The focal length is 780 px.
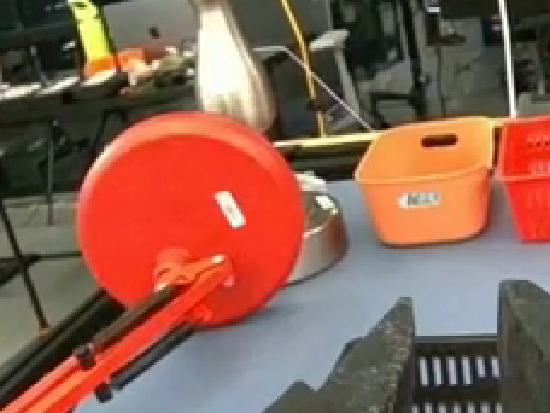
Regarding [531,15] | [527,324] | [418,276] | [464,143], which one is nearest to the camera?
[527,324]

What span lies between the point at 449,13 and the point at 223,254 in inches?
29.54

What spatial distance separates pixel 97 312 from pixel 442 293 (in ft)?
0.790

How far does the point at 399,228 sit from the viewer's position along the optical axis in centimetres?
59.4

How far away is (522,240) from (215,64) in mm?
260

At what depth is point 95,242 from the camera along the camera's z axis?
0.523 m

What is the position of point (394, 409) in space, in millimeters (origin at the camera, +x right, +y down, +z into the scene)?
(11, 19, 71)

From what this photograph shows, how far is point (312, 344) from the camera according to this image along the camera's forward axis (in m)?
0.497

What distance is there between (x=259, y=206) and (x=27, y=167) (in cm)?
333.5

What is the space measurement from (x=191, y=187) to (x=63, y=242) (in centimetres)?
291.5

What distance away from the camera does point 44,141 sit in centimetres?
359.5

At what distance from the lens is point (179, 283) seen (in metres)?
0.468

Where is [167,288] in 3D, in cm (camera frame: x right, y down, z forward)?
(-6.0, 4.7, 45.9)

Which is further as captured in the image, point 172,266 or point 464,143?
point 464,143

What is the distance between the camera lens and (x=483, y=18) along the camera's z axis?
1.109 m

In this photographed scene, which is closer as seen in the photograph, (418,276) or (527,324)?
(527,324)

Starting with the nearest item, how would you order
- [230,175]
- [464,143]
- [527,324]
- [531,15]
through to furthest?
[527,324] → [230,175] → [464,143] → [531,15]

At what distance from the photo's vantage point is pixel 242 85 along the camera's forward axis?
22.83 inches

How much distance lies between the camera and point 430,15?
1.182 meters

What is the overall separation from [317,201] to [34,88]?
1.795 m

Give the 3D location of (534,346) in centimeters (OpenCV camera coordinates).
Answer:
(2.8, 1.5, 8.2)

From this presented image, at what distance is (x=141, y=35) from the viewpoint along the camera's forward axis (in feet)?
7.682

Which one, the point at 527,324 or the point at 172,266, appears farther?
the point at 172,266
